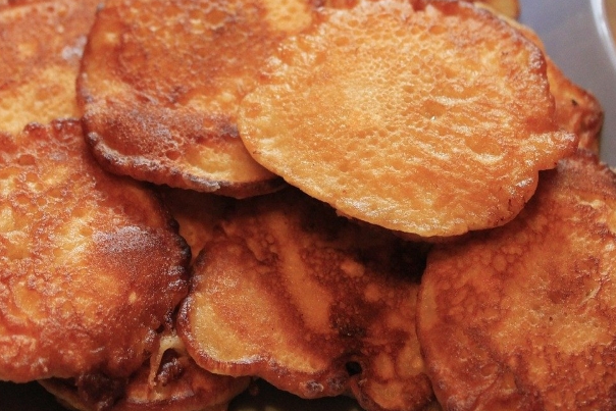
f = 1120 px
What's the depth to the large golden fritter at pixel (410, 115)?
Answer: ~0.313 m
